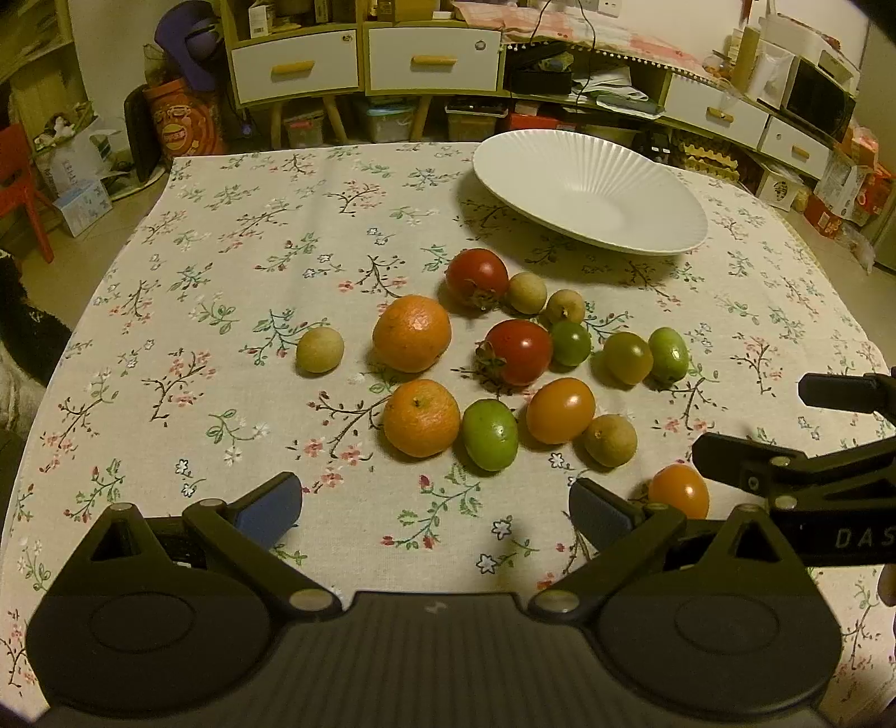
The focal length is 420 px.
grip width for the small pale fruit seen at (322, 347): 1.1 inches
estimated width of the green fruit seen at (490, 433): 1.0 inches
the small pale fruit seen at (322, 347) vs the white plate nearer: the small pale fruit
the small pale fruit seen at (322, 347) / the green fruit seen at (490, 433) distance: 4.0 inches
